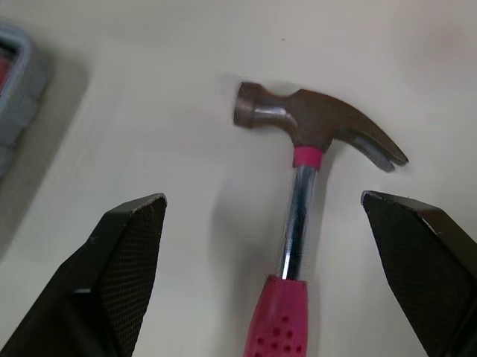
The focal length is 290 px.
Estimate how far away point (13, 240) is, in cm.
11.9
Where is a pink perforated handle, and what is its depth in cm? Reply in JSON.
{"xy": [279, 325], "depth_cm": 10.1}
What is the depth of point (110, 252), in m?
0.06
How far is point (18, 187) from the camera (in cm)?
12.4
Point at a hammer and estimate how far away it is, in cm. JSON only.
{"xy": [315, 118], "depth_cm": 11.8}
